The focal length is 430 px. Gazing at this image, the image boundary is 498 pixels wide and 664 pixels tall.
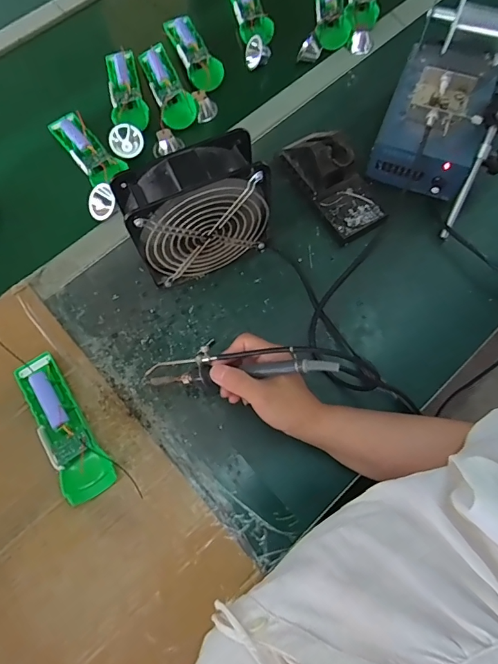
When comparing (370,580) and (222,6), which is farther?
(222,6)

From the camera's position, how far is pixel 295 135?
581 mm

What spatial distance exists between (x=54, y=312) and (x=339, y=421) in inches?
13.63

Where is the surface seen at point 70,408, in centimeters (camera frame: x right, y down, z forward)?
(-18.3, 7.9, 44.5)

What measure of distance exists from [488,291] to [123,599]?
0.491m

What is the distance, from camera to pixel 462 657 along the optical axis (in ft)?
0.630

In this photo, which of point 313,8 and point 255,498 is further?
point 313,8

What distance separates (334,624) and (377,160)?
0.466m

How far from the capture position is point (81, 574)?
40.3 cm

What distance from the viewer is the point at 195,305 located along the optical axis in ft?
1.682

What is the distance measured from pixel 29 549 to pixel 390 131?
22.51 inches

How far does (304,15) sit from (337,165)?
0.910 ft

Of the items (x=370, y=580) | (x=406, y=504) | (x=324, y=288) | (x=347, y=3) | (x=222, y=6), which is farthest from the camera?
(x=222, y=6)

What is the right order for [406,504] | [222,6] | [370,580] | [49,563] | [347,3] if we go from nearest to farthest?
[370,580], [406,504], [49,563], [347,3], [222,6]

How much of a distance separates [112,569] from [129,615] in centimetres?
4.2

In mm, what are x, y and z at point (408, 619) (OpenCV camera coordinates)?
(79, 143, 215)

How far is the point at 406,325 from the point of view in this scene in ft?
1.609

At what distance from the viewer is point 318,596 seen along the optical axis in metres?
0.265

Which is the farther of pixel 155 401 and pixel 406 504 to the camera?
pixel 155 401

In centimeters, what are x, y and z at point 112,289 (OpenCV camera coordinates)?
(-16.4, -5.1, 52.1)

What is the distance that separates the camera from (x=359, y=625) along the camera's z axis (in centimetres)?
23.4

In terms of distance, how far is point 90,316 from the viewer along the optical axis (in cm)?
50.9

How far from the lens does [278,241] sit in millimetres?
527
